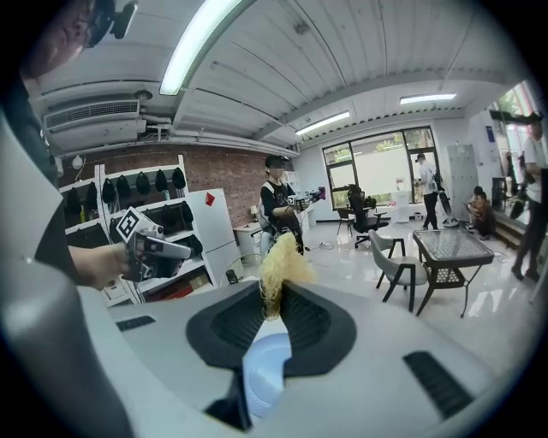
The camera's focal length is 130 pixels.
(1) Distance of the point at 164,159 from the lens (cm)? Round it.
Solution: 166cm
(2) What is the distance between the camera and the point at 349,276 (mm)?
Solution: 1513mm
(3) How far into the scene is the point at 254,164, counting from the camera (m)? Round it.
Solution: 3.16m
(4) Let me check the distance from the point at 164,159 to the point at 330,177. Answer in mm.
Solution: 4389mm
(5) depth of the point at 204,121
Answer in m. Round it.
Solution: 1.90m
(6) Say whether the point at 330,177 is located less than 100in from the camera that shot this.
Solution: No
